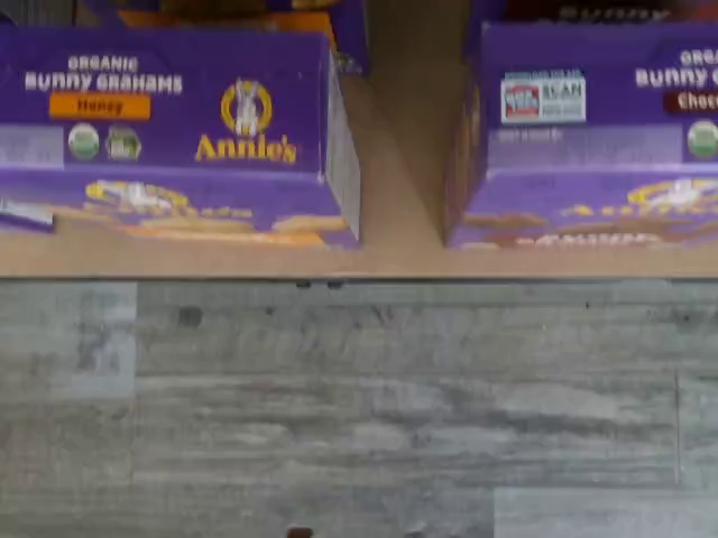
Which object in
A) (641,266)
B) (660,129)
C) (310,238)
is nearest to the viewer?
(660,129)

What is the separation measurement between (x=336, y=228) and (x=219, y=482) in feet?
0.803

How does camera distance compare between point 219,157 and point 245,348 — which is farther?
point 245,348

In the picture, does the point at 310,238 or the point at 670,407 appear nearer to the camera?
the point at 310,238

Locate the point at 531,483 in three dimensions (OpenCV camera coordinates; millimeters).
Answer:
(110, 137, 459)

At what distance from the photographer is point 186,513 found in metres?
0.468

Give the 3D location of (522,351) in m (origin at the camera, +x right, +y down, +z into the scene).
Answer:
(0.106, 0.048, 0.466)

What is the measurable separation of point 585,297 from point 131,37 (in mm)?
349

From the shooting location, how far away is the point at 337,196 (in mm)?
249

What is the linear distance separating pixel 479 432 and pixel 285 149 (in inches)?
12.24

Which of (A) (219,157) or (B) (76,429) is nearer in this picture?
(A) (219,157)

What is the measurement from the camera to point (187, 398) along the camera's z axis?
1.553 ft

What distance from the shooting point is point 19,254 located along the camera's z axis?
16.25 inches

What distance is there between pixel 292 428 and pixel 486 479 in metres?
0.137

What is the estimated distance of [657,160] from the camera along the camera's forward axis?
20.2 centimetres

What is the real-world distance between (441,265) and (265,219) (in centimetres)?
15.2

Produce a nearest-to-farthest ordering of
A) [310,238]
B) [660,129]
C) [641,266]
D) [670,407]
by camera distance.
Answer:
[660,129] < [310,238] < [641,266] < [670,407]

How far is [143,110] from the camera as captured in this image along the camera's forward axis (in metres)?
0.209

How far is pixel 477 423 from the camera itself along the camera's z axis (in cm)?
46.4

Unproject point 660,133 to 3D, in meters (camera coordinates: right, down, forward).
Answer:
(0.086, -0.044, 0.201)

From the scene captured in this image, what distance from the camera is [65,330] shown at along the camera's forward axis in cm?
48.0

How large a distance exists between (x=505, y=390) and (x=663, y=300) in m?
0.123

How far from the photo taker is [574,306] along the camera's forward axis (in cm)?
46.6
